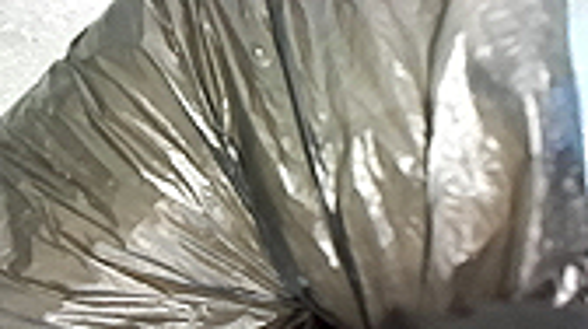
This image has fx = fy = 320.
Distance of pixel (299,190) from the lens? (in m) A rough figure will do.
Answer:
0.12m.
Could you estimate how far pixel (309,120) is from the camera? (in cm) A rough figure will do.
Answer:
12cm.
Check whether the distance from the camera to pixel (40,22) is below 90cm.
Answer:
Yes.
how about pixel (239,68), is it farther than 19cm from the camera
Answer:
No.
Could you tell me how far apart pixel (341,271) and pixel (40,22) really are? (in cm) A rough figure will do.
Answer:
75cm.
